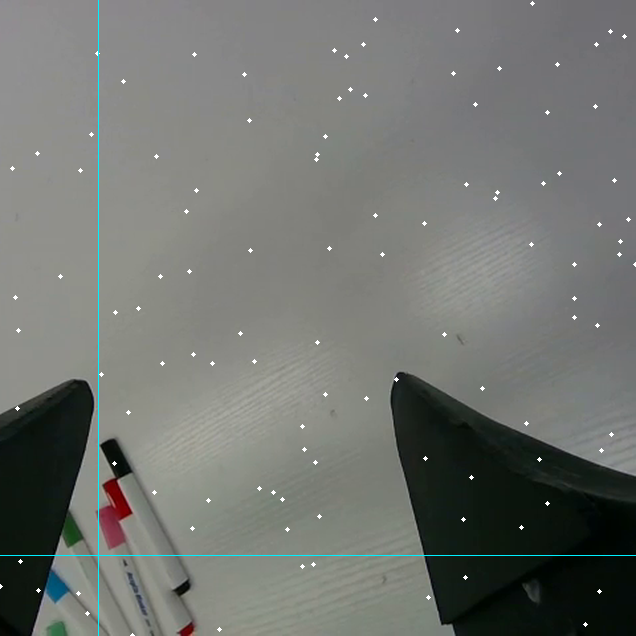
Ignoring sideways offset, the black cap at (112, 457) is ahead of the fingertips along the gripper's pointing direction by 0.09 meters.
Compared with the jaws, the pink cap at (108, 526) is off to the left.
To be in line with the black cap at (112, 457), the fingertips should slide 0.10 meters to the left.
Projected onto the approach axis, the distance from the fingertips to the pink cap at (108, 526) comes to 0.05 meters.
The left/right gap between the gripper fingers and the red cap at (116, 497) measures 0.10 meters to the left.
